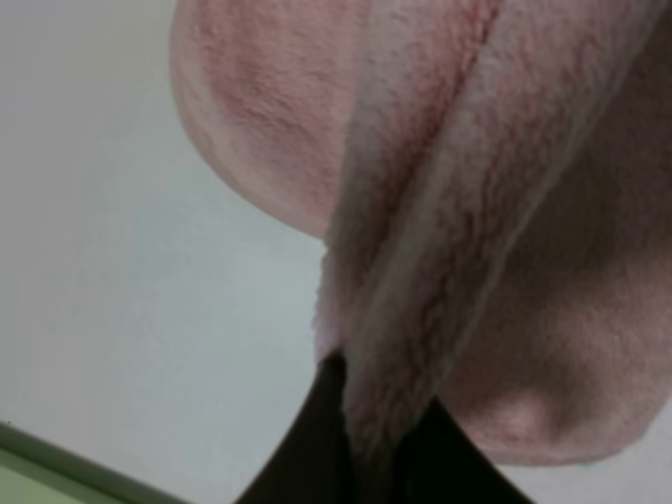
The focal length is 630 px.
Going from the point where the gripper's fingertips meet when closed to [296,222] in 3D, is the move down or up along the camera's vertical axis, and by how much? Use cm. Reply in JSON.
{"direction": "up", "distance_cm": 4.1}

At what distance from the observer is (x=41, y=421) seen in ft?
0.916

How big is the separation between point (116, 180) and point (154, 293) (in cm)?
4.3

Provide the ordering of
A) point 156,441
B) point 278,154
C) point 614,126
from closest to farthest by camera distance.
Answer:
point 614,126, point 278,154, point 156,441

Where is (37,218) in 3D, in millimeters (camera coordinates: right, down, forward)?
(-112, -14, 237)

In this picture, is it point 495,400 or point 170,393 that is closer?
point 495,400

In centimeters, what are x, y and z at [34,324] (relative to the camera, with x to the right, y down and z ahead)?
(-12.3, 2.8, 25.8)

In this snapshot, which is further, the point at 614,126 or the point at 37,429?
the point at 37,429

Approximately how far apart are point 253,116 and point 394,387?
11.1cm

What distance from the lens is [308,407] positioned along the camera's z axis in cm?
10.3

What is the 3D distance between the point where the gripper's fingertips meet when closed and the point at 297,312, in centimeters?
9.5

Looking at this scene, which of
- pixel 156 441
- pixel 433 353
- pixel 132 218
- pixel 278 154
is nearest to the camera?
pixel 433 353

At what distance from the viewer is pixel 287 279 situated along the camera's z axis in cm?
21.3

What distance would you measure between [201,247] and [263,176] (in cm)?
4.3

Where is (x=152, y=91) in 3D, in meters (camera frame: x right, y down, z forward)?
(-0.059, -0.052, 0.202)

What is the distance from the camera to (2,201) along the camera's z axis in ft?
0.783

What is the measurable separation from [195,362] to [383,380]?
0.158 m

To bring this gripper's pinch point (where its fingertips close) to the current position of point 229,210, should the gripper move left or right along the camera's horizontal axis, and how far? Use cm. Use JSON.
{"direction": "left", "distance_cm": 4.0}

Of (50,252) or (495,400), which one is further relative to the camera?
(50,252)

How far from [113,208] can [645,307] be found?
0.172 m

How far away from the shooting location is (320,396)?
10.6 centimetres

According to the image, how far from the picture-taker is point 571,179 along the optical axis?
16.1cm

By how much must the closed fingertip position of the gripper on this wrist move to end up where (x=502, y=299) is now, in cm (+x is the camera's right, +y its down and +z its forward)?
(4.1, -1.8, 5.3)

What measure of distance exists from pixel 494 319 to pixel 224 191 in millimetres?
94

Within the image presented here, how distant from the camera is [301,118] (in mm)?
180

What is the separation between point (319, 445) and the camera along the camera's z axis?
0.092 metres

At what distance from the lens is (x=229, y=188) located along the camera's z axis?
20.6cm
